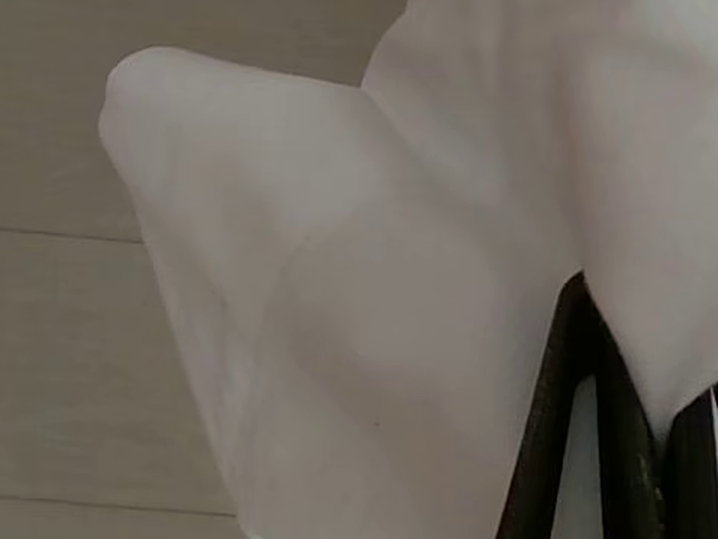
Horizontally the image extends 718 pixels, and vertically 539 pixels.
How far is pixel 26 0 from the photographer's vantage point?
736mm

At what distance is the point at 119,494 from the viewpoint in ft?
2.514

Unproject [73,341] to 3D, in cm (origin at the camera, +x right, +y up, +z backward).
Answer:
(-19.6, -5.3, -74.8)

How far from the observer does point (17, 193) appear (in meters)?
0.742

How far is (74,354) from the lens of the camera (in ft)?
2.461

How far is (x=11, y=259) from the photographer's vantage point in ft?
2.444

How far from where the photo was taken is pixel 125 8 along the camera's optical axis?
735mm

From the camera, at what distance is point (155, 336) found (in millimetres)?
739

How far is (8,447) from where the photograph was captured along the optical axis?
30.23 inches

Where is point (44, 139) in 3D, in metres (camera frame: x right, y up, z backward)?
(-0.209, 0.089, -0.738)

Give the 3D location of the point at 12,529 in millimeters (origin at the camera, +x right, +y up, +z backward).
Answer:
(-251, -196, -782)

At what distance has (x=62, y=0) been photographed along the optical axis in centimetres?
73.7
